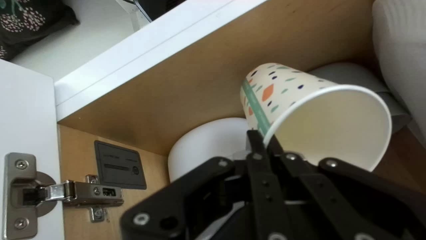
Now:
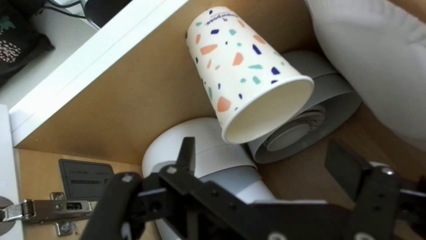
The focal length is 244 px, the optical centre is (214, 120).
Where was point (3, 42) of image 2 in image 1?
[30, 9]
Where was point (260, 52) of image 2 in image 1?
moved
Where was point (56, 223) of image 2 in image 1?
[91, 208]
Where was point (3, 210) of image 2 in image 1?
[46, 189]
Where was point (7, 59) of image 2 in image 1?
[31, 27]
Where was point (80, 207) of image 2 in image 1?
[113, 194]
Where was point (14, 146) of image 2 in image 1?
[57, 121]
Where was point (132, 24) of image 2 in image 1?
[203, 13]
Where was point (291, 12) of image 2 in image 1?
[356, 24]
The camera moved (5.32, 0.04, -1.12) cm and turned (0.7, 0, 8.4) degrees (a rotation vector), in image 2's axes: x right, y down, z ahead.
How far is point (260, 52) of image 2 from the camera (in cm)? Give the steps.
Same point in image 1: it moved, so can't triangulate
Depth ≈ 19.1 cm
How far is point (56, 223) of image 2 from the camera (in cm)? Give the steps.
Same point in image 1: (91, 208)
Lens distortion: small
With the camera's turn undone = (91, 208) rotated by (-0.7, 0, -8.4) degrees = (105, 229)
Shift in x = 105 - 56 = 49 px
Pixels from centre = 105 - 214 = -109 px
Depth = (focal length · move right - pixels from centre · move ahead) / shift = (244 · 5.32 - (-109) · (-1.12)) / 49 = (1298.08 - 122.08) / 49 = 1176 / 49 = 24.0 cm
